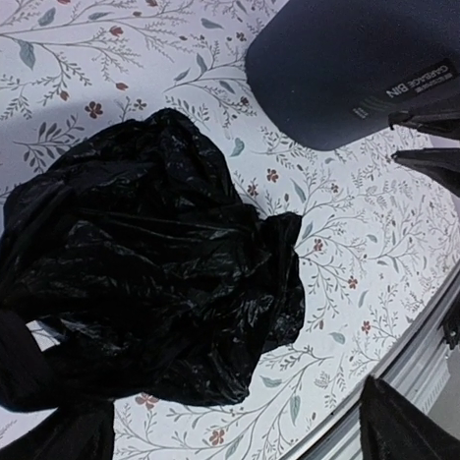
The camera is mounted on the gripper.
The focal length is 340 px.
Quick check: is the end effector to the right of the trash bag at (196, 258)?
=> yes
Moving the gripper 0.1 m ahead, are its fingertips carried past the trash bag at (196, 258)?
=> yes
